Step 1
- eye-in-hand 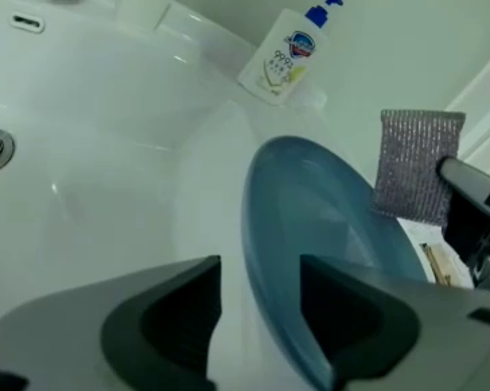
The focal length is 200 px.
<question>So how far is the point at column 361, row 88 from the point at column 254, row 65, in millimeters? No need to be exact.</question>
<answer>462 mm</answer>
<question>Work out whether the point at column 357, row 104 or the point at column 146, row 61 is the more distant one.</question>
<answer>The point at column 357, row 104</answer>
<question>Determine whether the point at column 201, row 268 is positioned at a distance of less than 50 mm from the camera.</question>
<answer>Nope</answer>
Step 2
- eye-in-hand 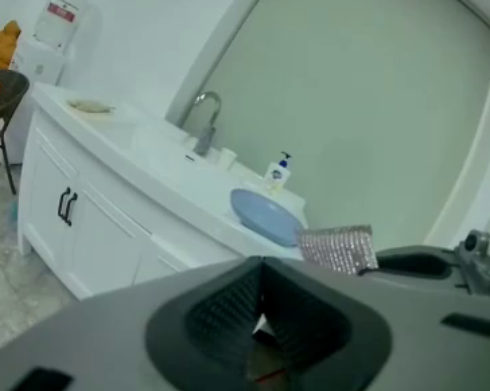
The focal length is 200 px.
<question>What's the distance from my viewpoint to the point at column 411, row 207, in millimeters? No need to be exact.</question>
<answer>921 mm</answer>
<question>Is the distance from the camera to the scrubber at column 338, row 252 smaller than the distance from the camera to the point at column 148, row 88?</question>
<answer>Yep</answer>
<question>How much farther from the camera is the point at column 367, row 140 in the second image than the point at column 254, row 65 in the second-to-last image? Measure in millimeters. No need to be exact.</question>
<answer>628 mm</answer>
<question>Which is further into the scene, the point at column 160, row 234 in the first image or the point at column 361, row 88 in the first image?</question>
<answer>The point at column 361, row 88 in the first image</answer>
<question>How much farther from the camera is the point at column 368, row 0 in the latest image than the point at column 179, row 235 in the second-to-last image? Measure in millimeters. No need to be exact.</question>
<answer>453 mm</answer>
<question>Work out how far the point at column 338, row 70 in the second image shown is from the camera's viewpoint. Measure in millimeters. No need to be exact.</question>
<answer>838 mm</answer>
